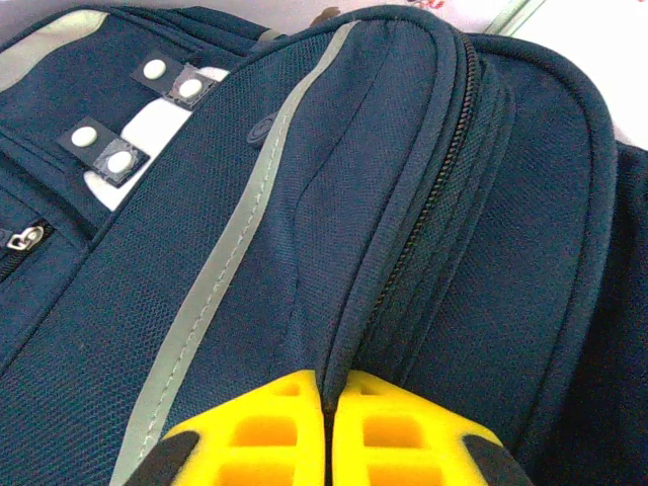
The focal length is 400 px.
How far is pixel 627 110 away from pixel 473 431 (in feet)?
1.99

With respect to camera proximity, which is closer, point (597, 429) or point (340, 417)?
point (340, 417)

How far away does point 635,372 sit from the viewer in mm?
105

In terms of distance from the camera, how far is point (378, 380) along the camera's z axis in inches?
3.33

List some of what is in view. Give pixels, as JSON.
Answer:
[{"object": "bag", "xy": [405, 153]}]

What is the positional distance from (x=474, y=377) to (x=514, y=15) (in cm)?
64.5

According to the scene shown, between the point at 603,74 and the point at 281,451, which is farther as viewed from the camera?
the point at 603,74

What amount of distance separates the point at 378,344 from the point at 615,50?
0.60m

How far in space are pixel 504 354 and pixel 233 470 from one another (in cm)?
7.0

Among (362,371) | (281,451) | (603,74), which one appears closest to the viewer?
(281,451)

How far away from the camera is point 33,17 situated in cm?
30.5

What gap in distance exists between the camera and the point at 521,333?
9.8cm

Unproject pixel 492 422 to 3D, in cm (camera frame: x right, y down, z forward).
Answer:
(4.0, 4.3, 9.4)

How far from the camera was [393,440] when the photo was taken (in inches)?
2.84

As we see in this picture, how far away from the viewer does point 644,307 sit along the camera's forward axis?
0.11 m

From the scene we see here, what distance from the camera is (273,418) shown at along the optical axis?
0.07 metres

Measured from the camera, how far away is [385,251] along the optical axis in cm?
8.3

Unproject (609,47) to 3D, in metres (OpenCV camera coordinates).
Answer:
(0.363, -0.249, 0.502)
